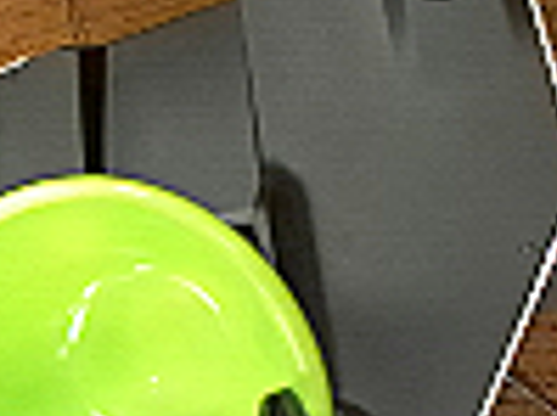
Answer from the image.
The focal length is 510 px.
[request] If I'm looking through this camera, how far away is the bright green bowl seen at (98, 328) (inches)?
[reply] 6.1 in.
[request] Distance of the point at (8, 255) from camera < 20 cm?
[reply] Yep.
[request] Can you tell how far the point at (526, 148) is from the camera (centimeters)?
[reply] 37.8 cm.
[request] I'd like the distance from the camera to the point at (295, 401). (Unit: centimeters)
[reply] 12.4 cm.
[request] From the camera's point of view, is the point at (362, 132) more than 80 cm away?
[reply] Nope.
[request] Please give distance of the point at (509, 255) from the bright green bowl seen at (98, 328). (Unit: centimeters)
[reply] 30.2 cm.
